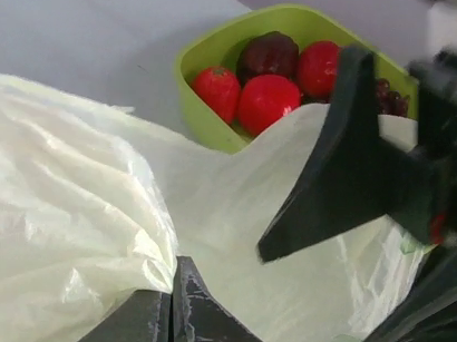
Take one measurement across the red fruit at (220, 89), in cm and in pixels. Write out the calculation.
Physical size: about 5.8 cm
Edge pixels: (202, 71), (236, 105)
Size in pixels = sqrt((236 - 202)^2 + (105 - 71)^2) = 48 px
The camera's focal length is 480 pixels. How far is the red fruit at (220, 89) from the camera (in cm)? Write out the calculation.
Depth = focal length * physical size / size in pixels = 480 * 5.8 / 48 = 58.0 cm
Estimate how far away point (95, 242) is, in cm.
13.5
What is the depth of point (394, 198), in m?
0.26
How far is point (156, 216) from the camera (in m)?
0.14
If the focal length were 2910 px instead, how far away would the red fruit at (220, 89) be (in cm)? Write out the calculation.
Depth = focal length * physical size / size in pixels = 2910 * 5.8 / 48 = 351.6 cm
